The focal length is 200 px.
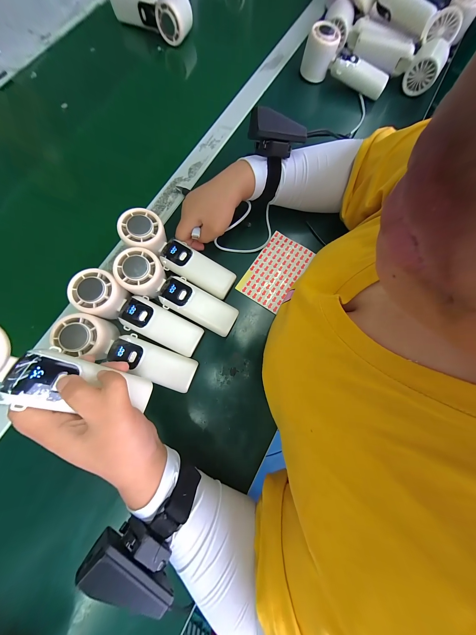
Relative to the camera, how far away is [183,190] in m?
0.333

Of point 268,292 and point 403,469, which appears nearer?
point 403,469

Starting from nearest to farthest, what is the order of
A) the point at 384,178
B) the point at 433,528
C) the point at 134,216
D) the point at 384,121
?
the point at 433,528 → the point at 384,178 → the point at 134,216 → the point at 384,121

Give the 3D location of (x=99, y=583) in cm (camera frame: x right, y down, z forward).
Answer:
(-9.7, 18.6, 14.2)

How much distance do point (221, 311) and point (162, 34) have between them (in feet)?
2.034

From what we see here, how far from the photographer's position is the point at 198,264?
28.1 centimetres

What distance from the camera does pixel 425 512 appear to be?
4.16 inches

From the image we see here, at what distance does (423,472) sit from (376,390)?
0.160 ft

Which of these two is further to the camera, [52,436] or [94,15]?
[94,15]

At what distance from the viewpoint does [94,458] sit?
154 millimetres

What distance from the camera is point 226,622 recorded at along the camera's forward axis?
0.560ft

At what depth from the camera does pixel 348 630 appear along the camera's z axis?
112 millimetres

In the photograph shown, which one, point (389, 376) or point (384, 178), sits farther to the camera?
point (384, 178)

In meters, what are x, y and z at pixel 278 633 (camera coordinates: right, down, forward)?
(0.029, 0.224, 0.144)

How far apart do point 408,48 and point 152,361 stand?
0.694 m

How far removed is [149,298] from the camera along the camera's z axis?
27.4 cm

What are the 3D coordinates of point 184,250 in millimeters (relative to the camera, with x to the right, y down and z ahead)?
(-74, -92, 280)

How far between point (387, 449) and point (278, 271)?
24.3 cm

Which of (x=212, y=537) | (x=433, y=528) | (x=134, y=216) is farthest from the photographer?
(x=134, y=216)

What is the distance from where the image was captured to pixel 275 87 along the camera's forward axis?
16.00 inches

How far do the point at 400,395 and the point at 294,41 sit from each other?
30.17 inches

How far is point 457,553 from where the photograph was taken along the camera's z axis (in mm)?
92

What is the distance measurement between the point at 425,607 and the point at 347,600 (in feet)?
0.137
